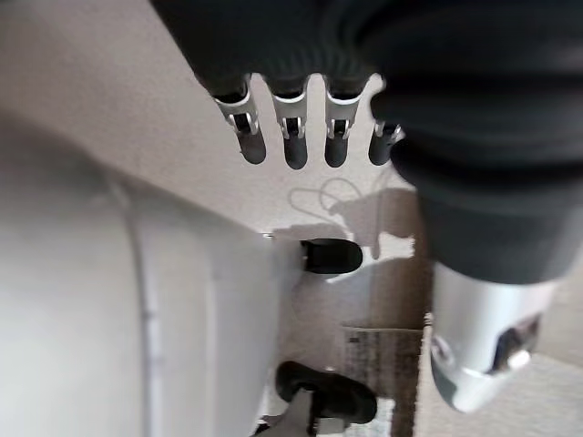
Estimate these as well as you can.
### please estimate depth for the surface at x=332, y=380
Around 22.1 inches.

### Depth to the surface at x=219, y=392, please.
Around 5.5 inches.

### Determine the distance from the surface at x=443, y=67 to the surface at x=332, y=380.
Around 23.6 inches.

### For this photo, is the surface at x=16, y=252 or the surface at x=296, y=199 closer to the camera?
The surface at x=16, y=252.

